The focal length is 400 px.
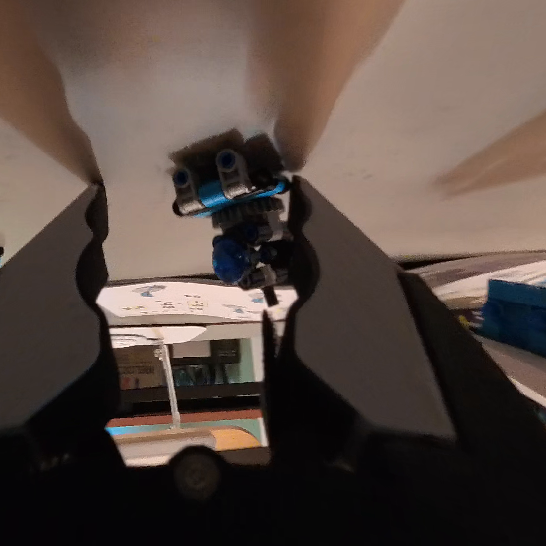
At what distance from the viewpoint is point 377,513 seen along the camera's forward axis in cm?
5.5

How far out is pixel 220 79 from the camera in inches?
3.84

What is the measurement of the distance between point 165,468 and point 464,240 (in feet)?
0.84

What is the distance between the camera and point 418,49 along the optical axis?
0.10 m

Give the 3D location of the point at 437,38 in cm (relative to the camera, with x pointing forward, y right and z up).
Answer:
(9.9, 3.9, 5.8)

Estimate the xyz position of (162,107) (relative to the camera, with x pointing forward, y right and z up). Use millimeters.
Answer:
(104, -32, 47)

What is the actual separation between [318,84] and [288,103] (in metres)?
0.01

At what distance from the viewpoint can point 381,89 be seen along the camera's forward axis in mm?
114

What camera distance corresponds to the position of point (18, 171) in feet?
0.40

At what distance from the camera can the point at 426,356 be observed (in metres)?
0.08

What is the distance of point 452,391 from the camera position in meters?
0.08

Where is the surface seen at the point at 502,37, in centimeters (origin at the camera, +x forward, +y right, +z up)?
(10.2, 5.5, 5.9)

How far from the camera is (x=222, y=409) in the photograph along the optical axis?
127.3 centimetres

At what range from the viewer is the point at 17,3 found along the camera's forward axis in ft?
0.21
